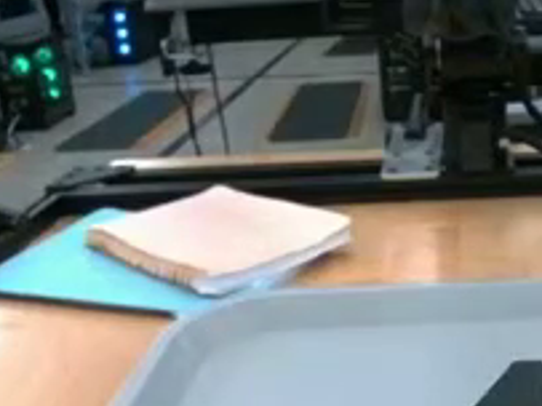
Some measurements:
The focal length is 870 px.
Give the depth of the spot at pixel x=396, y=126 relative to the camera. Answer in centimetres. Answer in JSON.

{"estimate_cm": 85.0}

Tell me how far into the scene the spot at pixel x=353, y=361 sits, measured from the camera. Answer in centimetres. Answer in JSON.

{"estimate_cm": 47.8}

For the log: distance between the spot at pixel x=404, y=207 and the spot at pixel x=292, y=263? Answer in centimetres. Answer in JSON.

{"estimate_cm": 16.4}

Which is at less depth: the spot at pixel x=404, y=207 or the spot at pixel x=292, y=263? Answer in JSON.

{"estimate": "spot at pixel x=292, y=263"}

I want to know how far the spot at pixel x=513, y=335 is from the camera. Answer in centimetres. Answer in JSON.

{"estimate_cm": 48.0}

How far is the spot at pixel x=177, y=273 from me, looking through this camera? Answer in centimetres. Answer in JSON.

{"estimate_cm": 61.2}

